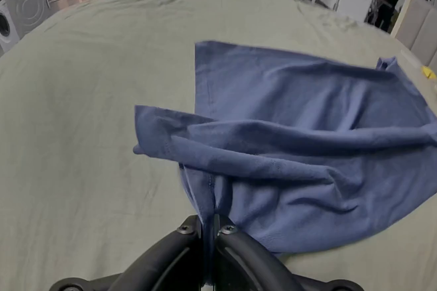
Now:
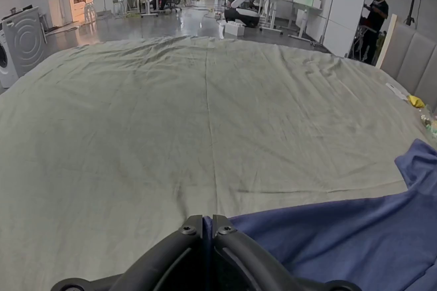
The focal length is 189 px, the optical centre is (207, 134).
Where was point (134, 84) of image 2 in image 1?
[147, 21]
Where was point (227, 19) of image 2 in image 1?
out of view
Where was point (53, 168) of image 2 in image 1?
[60, 98]
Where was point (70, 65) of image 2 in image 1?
[78, 15]
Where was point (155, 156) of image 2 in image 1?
[174, 77]
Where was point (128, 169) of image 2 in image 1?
[145, 89]
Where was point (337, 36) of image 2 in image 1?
[351, 5]
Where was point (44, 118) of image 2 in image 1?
[51, 59]
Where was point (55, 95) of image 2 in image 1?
[64, 39]
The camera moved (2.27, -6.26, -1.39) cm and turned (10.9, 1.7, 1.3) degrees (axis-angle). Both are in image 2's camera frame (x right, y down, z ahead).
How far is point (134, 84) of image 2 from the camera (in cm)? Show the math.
In image 1: (147, 21)
Lens distortion: too large to triangulate
Depth by eye ~ 44.1 cm
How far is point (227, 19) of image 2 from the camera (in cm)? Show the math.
In image 1: out of view, so can't triangulate
Depth by eye ~ 328.9 cm
